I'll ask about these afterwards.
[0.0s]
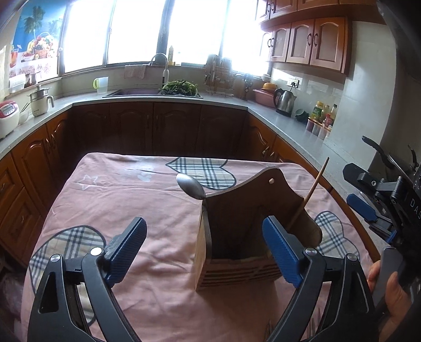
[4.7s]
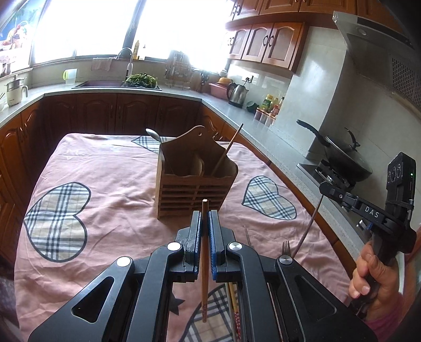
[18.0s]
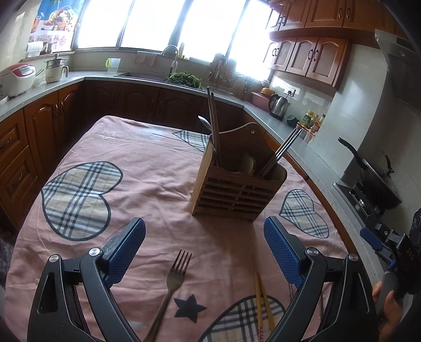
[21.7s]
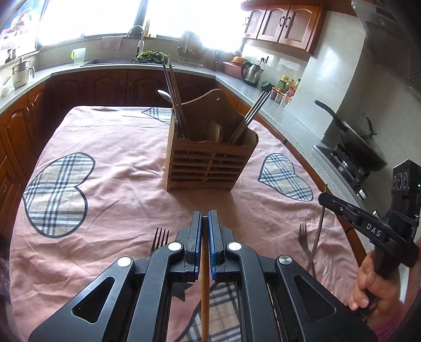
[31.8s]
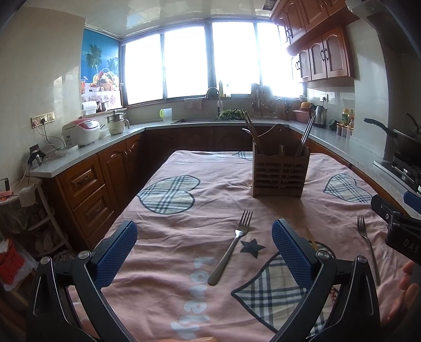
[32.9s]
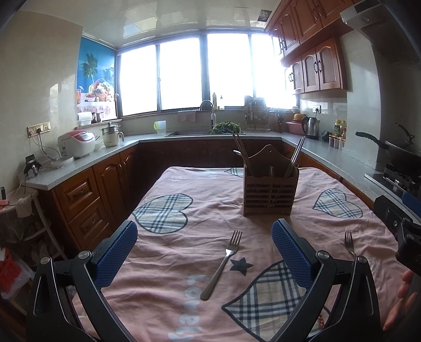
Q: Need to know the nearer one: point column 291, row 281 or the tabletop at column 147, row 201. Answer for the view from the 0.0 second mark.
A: point column 291, row 281
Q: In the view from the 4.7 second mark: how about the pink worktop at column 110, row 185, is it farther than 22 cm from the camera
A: yes
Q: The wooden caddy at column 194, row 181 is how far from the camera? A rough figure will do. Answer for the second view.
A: 29 cm
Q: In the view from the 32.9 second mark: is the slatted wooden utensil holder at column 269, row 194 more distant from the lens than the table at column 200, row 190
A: no
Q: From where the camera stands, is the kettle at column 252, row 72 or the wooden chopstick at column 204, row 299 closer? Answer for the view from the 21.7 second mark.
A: the wooden chopstick
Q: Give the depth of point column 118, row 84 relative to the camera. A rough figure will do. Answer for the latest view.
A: 197 cm
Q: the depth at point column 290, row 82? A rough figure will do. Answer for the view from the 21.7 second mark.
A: 110 cm
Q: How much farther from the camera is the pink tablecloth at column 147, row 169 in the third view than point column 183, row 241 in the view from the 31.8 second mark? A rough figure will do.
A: 8 cm
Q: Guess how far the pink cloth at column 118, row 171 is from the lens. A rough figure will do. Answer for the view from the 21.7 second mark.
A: 29 cm
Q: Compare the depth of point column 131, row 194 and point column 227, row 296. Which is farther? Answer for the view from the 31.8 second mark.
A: point column 131, row 194
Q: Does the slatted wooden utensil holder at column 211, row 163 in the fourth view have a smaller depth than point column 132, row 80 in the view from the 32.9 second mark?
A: yes
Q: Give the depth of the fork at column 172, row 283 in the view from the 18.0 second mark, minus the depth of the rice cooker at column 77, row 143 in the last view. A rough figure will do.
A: -71 cm
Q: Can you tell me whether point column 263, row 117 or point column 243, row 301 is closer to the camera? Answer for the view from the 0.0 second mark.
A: point column 243, row 301
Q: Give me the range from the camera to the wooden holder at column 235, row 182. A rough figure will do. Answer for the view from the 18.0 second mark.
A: 27 cm
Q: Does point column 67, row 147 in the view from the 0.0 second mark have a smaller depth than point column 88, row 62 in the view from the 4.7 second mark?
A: yes
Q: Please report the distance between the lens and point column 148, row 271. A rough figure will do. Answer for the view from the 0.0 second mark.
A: 21 cm
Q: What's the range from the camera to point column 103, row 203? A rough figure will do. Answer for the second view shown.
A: 29 cm
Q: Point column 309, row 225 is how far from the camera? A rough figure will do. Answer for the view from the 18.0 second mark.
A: 38 cm
